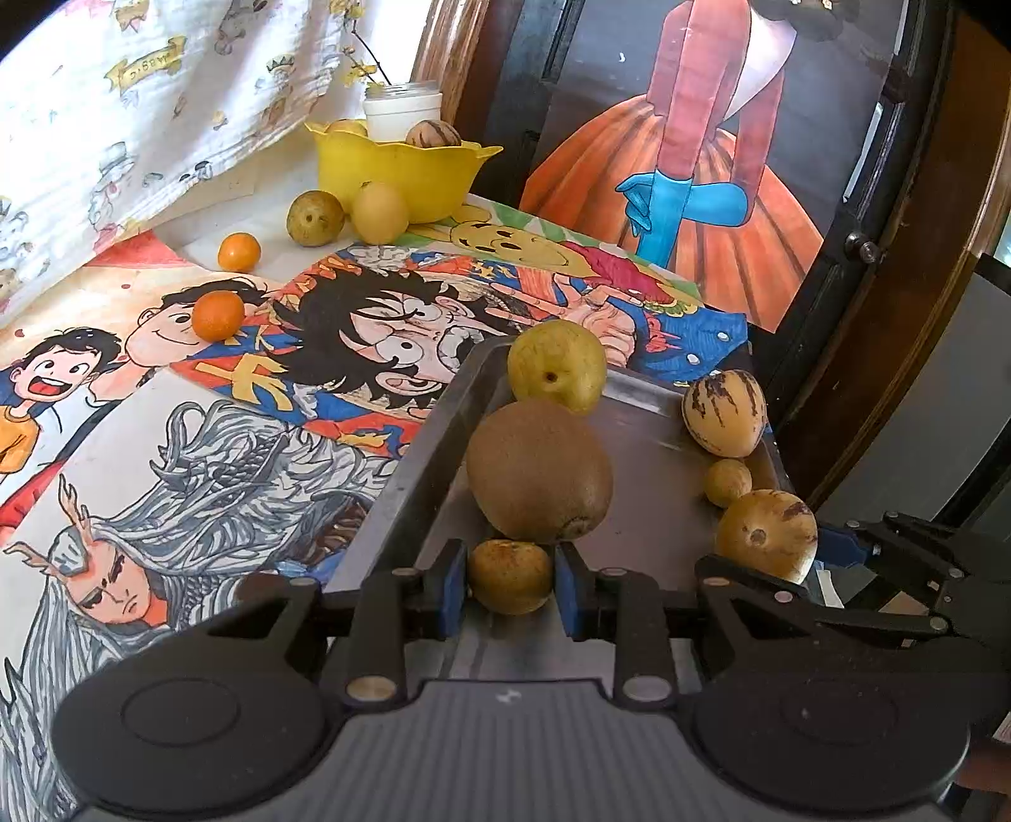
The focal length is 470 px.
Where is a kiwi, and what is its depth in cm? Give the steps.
Position in the image: (538, 466)
Edge pixels: (502, 408), (576, 538)
Size in the image = sqrt((576 - 502)^2 + (538 - 408)^2) = 150 px
Physical size: about 5.6 cm
Distance = focal length * physical size / size in the image = 470 * 5.6 / 150 = 17.5 cm
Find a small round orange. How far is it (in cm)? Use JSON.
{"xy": [240, 249], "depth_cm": 28.5}
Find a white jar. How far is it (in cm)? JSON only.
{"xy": [395, 109], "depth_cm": 36.4}
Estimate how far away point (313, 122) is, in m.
0.40
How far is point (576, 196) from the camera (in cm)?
75.9
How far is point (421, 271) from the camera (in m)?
0.37
